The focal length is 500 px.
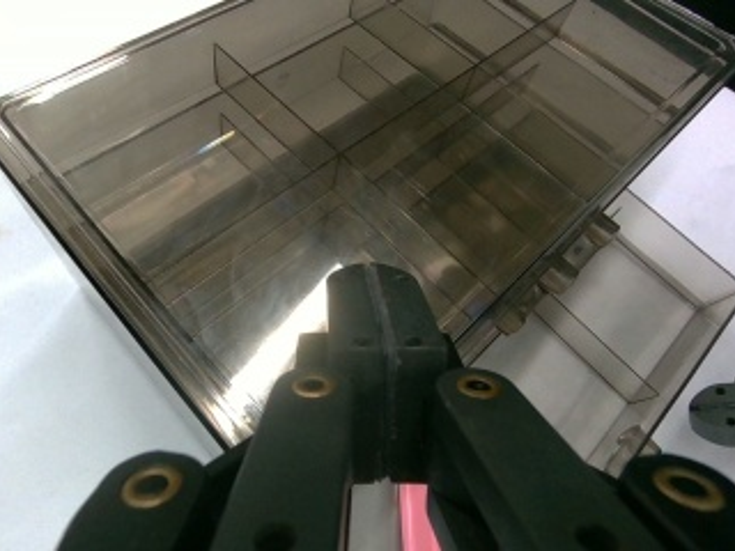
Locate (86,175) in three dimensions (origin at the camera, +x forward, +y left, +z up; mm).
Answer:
(161, 96, 34)

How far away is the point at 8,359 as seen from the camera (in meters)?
0.188

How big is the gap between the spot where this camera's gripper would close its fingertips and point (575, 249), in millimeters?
76

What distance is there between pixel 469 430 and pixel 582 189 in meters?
0.110

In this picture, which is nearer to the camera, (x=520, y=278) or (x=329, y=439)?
(x=329, y=439)

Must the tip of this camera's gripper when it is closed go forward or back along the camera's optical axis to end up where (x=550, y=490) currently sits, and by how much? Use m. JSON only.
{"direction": "back", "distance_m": 0.059}

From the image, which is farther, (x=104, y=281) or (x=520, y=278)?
(x=520, y=278)

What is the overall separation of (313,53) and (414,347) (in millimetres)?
177

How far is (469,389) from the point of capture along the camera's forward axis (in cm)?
7.3

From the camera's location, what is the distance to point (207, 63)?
6.78 inches

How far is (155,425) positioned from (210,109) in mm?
127

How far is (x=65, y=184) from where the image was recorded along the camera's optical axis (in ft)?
0.388

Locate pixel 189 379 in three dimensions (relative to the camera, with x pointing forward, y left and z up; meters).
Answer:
(0.102, 0.038, -0.022)

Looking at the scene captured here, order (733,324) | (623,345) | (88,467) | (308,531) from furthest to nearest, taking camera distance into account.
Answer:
(733,324)
(623,345)
(88,467)
(308,531)

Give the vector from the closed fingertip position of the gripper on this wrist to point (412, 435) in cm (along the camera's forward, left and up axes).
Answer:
(-3.3, -0.9, -1.8)

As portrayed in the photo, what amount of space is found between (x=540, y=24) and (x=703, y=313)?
0.557 ft

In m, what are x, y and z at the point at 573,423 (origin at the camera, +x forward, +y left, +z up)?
(0.229, -0.090, -0.066)

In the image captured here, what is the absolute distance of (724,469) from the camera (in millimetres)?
235

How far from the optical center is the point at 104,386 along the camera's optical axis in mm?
192

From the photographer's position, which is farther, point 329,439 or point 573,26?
point 573,26

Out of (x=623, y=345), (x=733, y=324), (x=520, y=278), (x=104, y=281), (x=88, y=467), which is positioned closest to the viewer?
(x=104, y=281)

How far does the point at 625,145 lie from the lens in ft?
0.546

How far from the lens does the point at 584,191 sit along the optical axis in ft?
0.496

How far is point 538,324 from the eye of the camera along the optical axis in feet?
0.815

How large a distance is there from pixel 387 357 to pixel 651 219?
27.1 centimetres

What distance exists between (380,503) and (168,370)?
0.411 ft

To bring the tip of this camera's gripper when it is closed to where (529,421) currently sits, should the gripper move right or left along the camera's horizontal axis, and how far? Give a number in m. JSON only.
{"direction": "right", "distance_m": 0.022}
